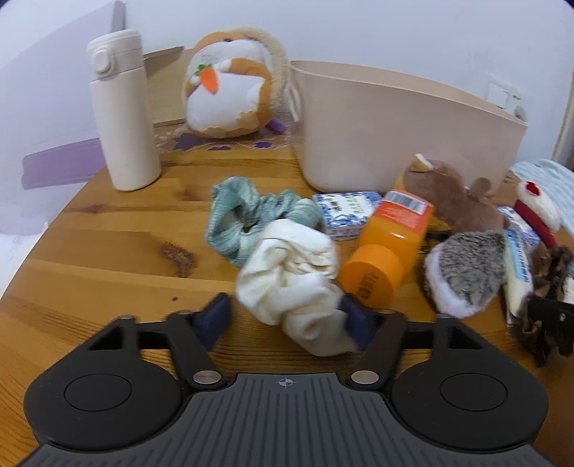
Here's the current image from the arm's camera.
Comparing pixel <150, 171> and pixel <112, 85>, the more distant object is pixel <150, 171>.
Out of pixel <236, 243> and pixel <268, 192>, closest to the camera is pixel <236, 243>.
A string stretched from pixel <268, 192> to pixel <112, 85> would measure 8 inches.
Pixel <411, 179> lies at roughly 8 inches from the camera.
The depth of pixel <391, 186> is 10 inches.
The depth of pixel <200, 256> is 8 inches.
